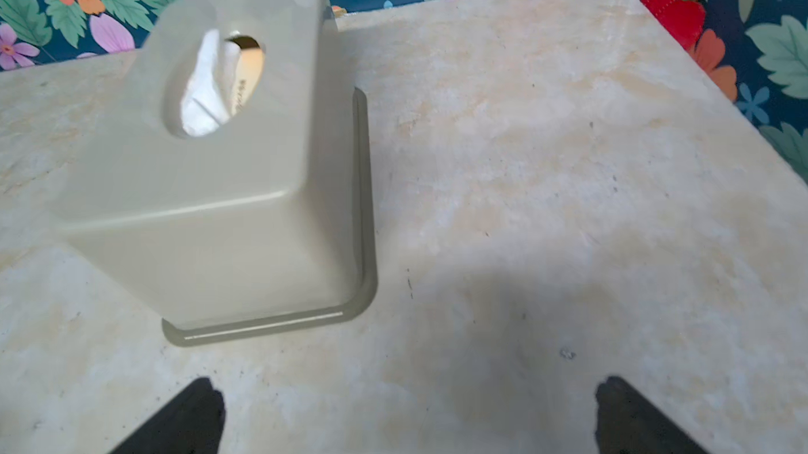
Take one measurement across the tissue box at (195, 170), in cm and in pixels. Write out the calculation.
Actual size ~ 18.5 cm
Edge pixels: (62, 193), (368, 142)
Size in pixels = sqrt((368 - 62)**2 + (193 - 142)**2) = 310 px
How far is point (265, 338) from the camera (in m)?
0.22
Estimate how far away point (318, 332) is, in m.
0.21
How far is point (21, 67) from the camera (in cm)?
47.4
